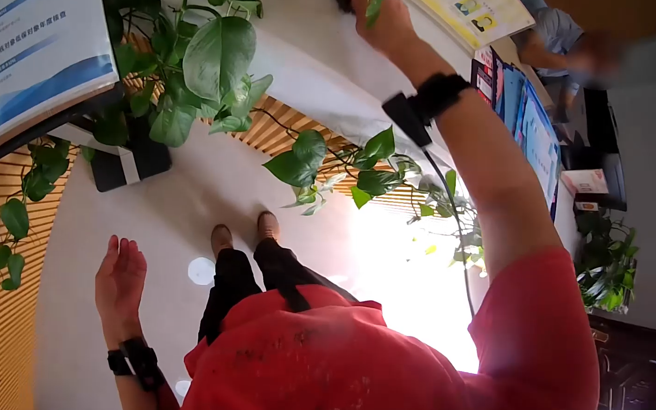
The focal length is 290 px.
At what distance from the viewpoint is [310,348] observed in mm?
206

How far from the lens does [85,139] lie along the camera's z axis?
81.4 centimetres

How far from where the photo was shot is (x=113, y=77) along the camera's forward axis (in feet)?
0.749

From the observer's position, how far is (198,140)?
40.96 inches

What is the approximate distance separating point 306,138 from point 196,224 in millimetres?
720

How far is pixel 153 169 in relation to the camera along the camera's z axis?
3.167 feet

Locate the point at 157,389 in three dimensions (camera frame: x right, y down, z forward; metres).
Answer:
(-0.191, 0.232, 0.245)

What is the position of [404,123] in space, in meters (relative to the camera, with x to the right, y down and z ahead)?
(0.089, -0.090, 0.307)

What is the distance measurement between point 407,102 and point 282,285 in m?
0.305

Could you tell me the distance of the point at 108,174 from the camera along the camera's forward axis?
877mm

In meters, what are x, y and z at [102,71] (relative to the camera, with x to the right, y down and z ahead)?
(-0.256, -0.151, 0.225)

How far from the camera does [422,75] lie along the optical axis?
27.0 centimetres

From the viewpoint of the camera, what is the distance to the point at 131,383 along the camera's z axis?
0.234 metres

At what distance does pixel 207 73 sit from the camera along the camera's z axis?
0.239 meters

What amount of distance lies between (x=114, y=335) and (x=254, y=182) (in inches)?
37.14
